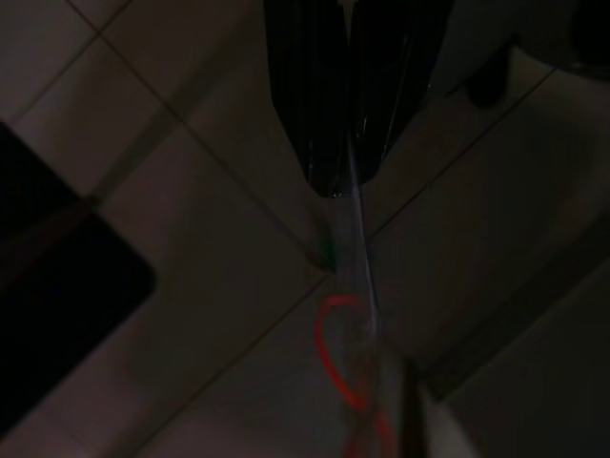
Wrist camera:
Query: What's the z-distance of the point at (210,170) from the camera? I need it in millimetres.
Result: 745 mm
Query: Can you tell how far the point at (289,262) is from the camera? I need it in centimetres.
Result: 73.7 cm
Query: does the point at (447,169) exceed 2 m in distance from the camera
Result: no
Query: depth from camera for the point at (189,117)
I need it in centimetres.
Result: 75.4 cm
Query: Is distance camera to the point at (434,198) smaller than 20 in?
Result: no
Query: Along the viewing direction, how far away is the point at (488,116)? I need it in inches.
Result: 30.6 in
